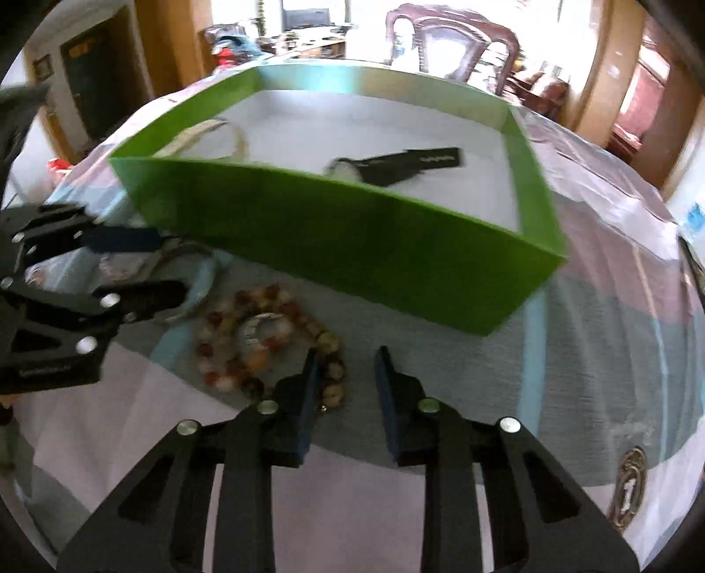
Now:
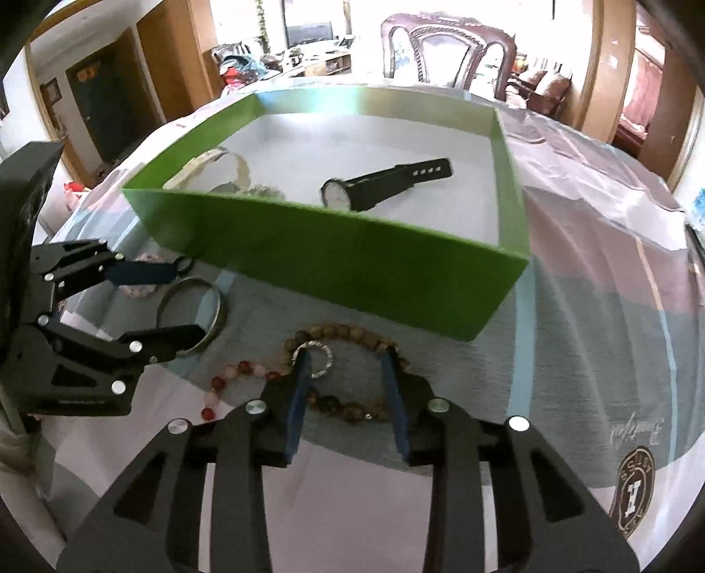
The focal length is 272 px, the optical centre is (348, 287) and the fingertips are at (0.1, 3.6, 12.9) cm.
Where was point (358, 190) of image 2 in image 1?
[371, 171]
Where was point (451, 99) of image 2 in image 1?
[462, 88]
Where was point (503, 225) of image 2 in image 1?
[525, 222]
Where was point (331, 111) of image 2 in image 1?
[336, 90]
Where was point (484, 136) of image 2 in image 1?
[495, 128]
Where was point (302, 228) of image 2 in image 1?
[308, 202]
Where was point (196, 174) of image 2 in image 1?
[190, 144]
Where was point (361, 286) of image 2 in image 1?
[369, 272]
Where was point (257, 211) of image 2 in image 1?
[259, 182]
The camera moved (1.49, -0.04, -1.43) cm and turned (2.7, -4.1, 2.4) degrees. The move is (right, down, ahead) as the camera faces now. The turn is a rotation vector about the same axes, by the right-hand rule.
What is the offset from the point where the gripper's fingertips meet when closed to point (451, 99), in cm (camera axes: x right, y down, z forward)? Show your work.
In image 1: (462, 88)
Lens distortion: too large to triangulate
Estimated depth ~ 19.7 cm
Right of the camera ~ 9.6 cm
Down from the camera ~ -17.6 cm
From the fingertips = (right, down, depth) - fingertips = (9.6, -17.6, 19.7) - (0.1, 3.6, 12.9) = (9.5, -21.2, 6.8) cm
Between the fingers? no
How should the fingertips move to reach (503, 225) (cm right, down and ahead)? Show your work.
In image 1: (525, 222)
Lens distortion: too large to triangulate
Estimated depth ~ 12.8 cm
Right of the camera ~ 8.4 cm
Down from the camera ~ -3.3 cm
From the fingertips = (right, down, depth) - fingertips = (8.4, -3.3, 12.8) - (0.1, 3.6, 12.9) = (8.3, -6.9, -0.1) cm
Between the fingers? no
